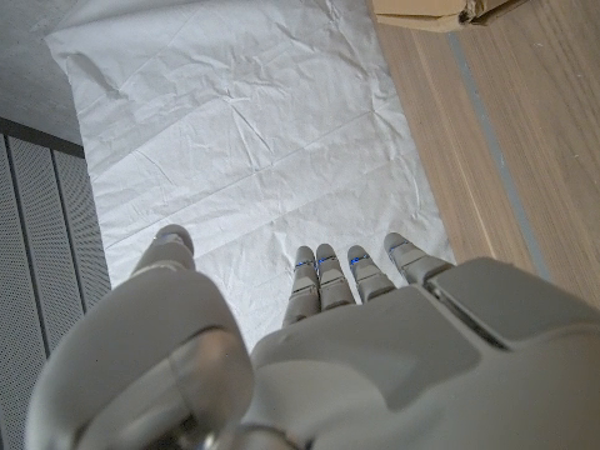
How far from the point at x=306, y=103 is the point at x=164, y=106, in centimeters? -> 39.1 centimeters
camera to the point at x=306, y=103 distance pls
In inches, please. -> 25.6 inches
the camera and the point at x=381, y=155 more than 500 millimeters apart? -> yes
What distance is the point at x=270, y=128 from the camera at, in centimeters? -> 66.8 centimeters
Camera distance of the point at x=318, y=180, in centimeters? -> 63.5 centimeters
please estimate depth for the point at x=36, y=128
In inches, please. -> 56.2 inches
